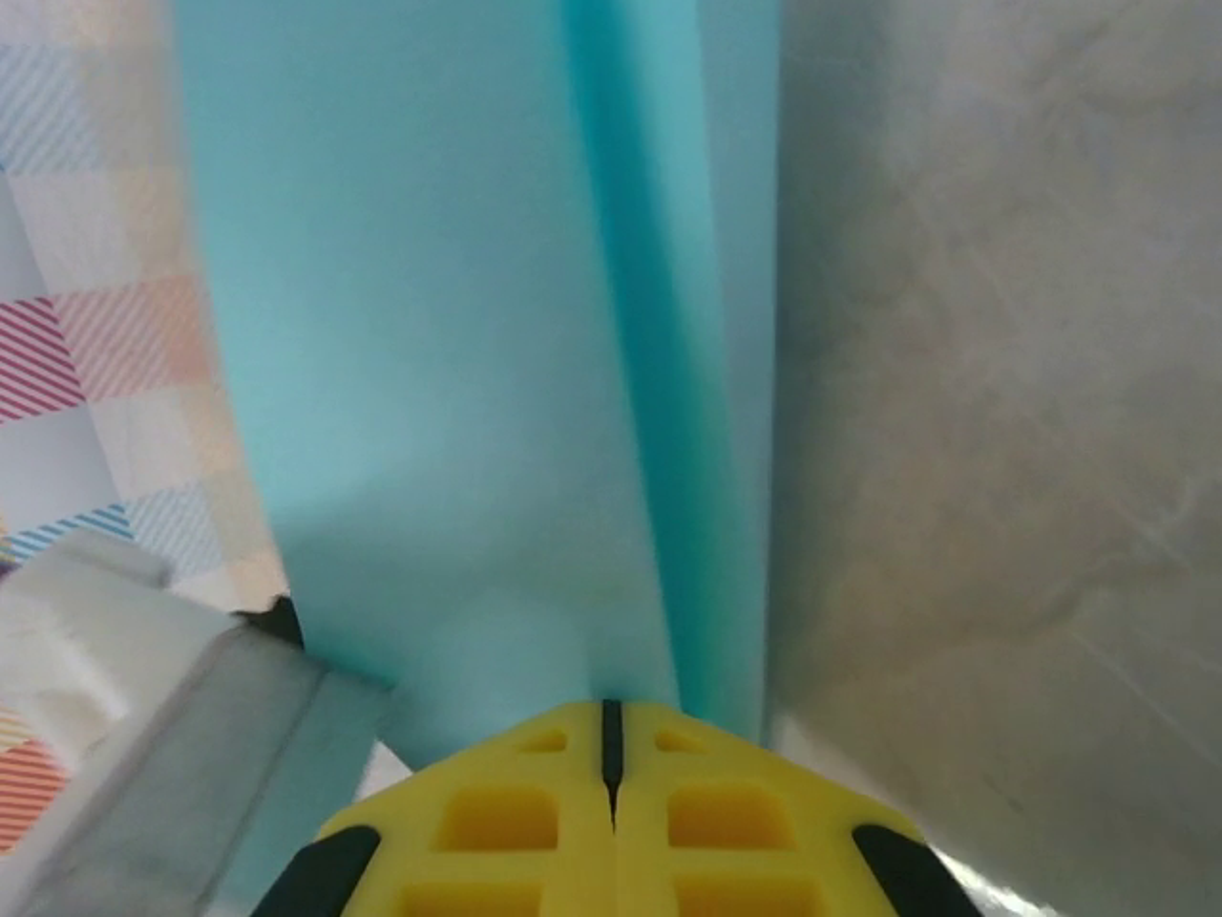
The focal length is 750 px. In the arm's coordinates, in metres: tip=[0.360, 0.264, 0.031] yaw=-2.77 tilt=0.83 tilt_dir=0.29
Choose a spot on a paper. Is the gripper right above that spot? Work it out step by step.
Paper: pixel (459, 383)
Spot straight below the gripper: (673, 703)
Gap right in the image ≈ -0.018 m
Gap up in the image ≈ 0.044 m
Image right, in the arm's axes = (cos(yaw), sin(yaw)) = (cos(-2.77), sin(-2.77)) = (-0.932, -0.363)
Image up, in the arm's axes = (-sin(yaw), cos(yaw)) = (0.363, -0.932)
Move = gap right × image right + gap up × image up = -0.018 × (-0.932, -0.363) + 0.044 × (0.363, -0.932) = (0.033, -0.034) m
Target = tip + move = (0.360, 0.264) + (0.033, -0.034) = (0.393, 0.230) m
Distance to move = √(0.033² + (-0.034)²) = 0.047 m
Lined up (within 0.02 m)? 0.047 ≥ 0.02, so no
